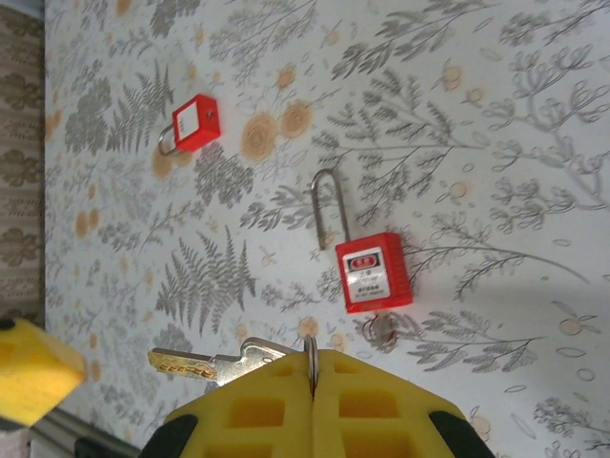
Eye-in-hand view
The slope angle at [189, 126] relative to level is 1 deg.
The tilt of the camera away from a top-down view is 38 deg.
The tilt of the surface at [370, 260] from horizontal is 1 deg.
